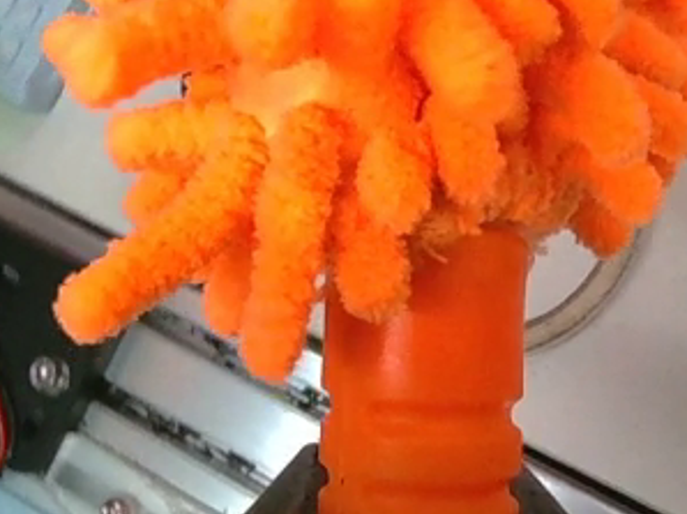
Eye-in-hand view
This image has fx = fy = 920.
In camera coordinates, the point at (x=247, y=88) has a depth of 4.1 inches.
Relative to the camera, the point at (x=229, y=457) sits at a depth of 11.5 inches.
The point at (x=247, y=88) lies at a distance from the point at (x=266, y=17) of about 0.5 inches.
